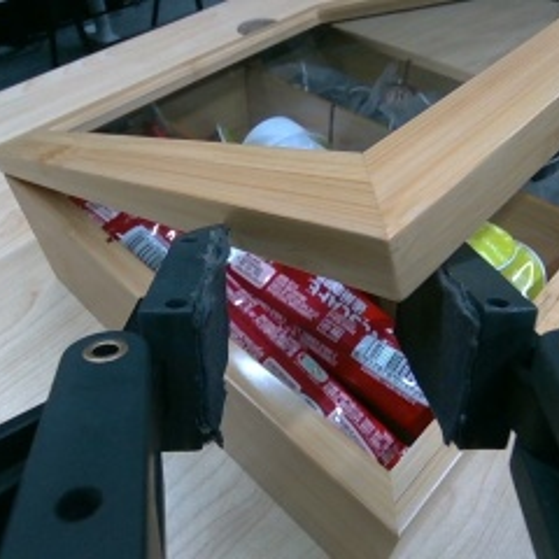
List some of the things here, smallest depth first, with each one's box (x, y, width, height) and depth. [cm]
- red snack packet: [226, 277, 179, 191]; 19.1 cm
- red snack packet: [228, 249, 205, 196]; 19.3 cm
- red snack packet: [72, 198, 105, 72]; 20.3 cm
- white round object: [242, 116, 82, 33]; 27.6 cm
- clear plastic packet: [270, 61, 170, 69]; 31.1 cm

